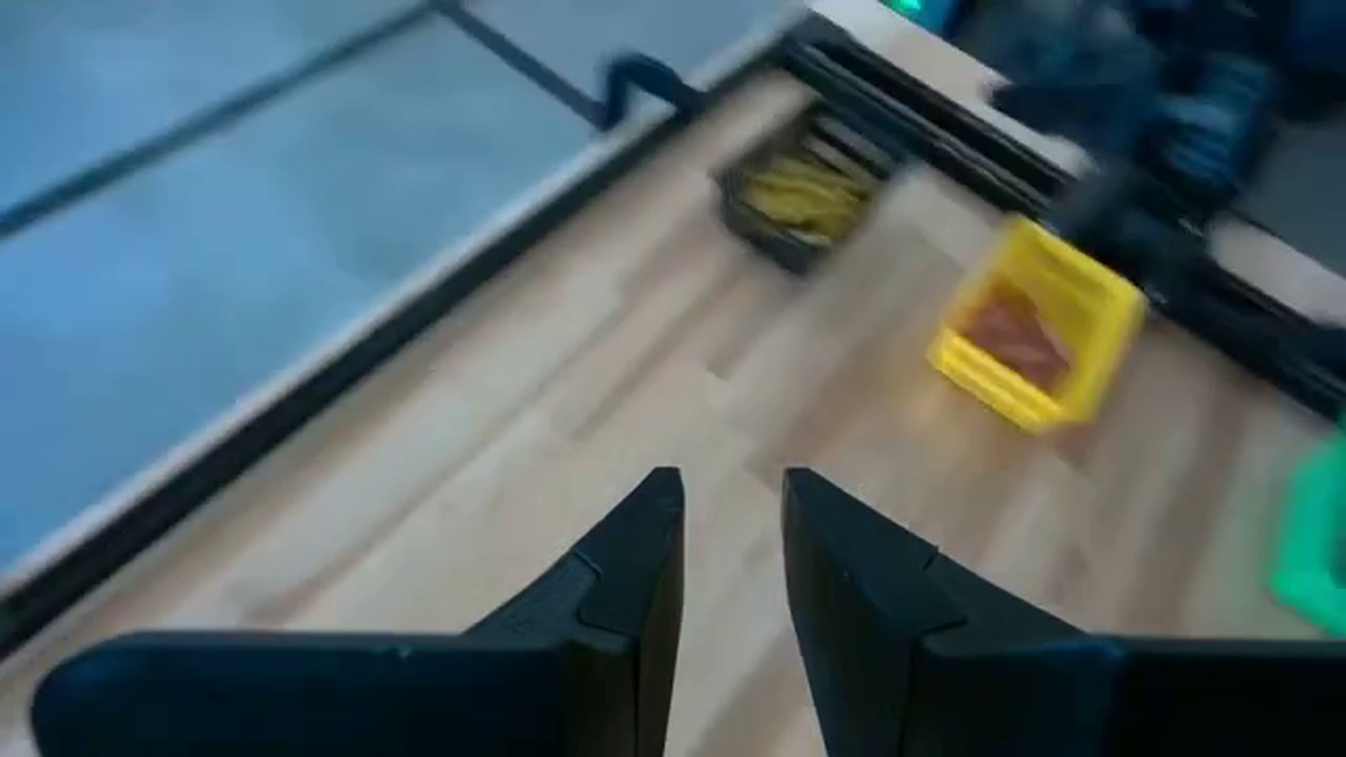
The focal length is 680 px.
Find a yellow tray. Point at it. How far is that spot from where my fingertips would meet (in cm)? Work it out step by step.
Where the fingertips would meet: pixel (740, 503), depth ≈ 11.0 cm
Yellow tray: pixel (1090, 303), depth ≈ 56.0 cm
Ahead = object depth − fingertip depth = 56.0 − 11.0 = 45.0 cm
Right of the fingertips ≈ 33.2 cm
Down from the fingertips ≈ -8.6 cm
Straight-line distance = √(ahead² + right² + down²) = √(45.0² + 33.2² + (-8.6)²) = 56.6 cm
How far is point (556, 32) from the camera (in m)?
1.995
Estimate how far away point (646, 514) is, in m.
0.086
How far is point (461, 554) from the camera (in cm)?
42.6
